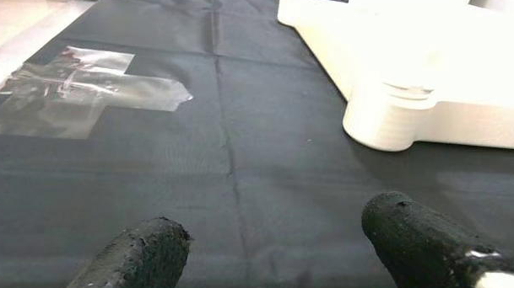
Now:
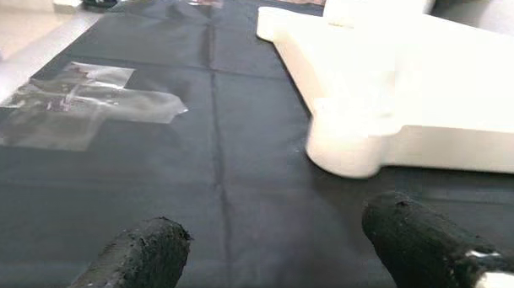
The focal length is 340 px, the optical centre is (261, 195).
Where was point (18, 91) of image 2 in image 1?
[12, 76]
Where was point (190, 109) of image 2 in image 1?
[195, 95]
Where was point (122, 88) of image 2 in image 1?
[122, 73]
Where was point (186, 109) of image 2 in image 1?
[192, 96]
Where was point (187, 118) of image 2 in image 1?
[193, 105]
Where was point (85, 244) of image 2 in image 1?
[91, 240]
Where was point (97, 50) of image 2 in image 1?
[94, 35]
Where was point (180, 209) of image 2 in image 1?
[191, 201]
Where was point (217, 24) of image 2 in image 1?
[218, 9]
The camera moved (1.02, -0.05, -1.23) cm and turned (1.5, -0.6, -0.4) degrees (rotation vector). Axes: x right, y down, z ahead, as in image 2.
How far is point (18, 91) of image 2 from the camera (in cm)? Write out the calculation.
In image 1: (12, 76)
Lens distortion: small
Without the rotation = (12, 76) rotated by (-1.5, 0.6, 0.4) degrees = (20, 85)
Parallax in y = 85 - 91 = -6 px, too small to triangulate
Estimated depth ≈ 25.6 cm
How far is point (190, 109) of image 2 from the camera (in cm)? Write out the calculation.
In image 1: (195, 95)
Lens distortion: small
Without the rotation = (195, 95) rotated by (-1.5, 0.6, 0.4) degrees = (200, 104)
Parallax in x = 200 - 190 = 10 px
Pixels from centre = 200 - 261 = -61 px
Depth = (focal length × move right - pixels from centre × move ahead) / parallax = (340 × 1.02 - (-61) × (-1.23)) / 10 = (346.8 - 75.03) / 10 = 271.77 / 10 = 27.2 cm
